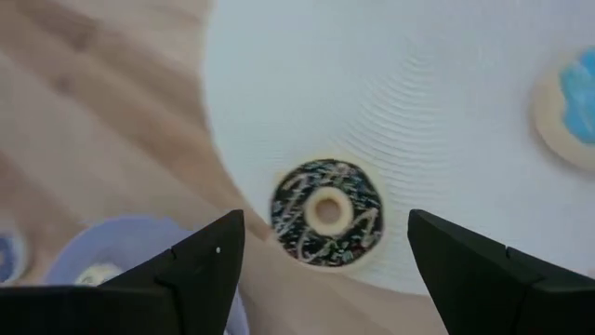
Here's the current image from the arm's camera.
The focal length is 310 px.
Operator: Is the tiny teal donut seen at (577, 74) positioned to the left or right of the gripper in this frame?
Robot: Right.
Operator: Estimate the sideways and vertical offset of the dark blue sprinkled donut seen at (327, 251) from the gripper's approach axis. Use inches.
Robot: Right 0.3 inches / down 2.4 inches.
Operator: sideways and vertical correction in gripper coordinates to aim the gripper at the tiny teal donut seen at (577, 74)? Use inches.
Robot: Right 5.9 inches / up 1.8 inches.
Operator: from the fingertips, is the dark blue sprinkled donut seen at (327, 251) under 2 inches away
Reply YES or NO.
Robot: NO.
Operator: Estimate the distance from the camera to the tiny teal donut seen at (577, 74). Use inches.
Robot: ~6.8 inches.
